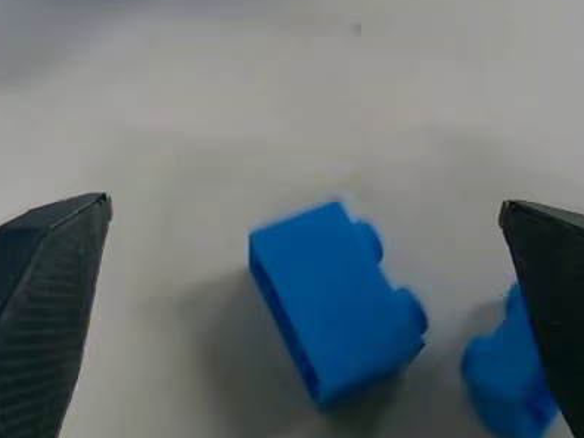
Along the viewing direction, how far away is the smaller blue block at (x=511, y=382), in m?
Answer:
0.100 metres
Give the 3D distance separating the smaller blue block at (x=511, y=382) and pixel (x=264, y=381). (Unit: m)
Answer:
0.045 metres
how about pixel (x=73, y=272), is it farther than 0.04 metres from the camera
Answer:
yes
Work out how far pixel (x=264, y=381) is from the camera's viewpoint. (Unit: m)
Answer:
0.117 metres
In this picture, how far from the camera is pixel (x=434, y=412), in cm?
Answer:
11.5 centimetres
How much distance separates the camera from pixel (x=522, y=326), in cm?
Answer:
10.6 centimetres
